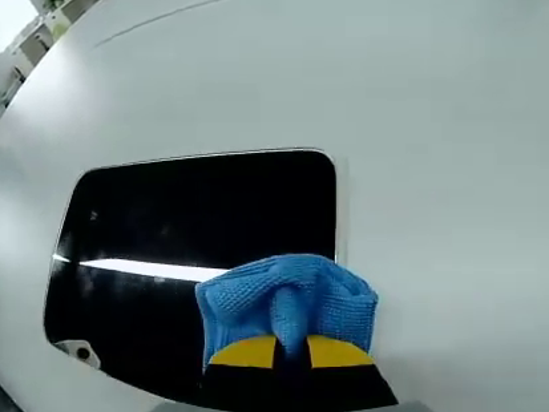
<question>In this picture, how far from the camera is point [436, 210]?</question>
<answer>144 millimetres.</answer>
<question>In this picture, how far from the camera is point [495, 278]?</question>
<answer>121 millimetres.</answer>
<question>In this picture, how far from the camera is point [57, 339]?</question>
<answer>154 millimetres.</answer>
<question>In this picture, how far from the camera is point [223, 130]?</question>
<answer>202 millimetres.</answer>
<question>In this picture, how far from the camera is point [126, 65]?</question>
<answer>304 millimetres.</answer>
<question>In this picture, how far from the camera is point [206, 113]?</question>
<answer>216 millimetres.</answer>
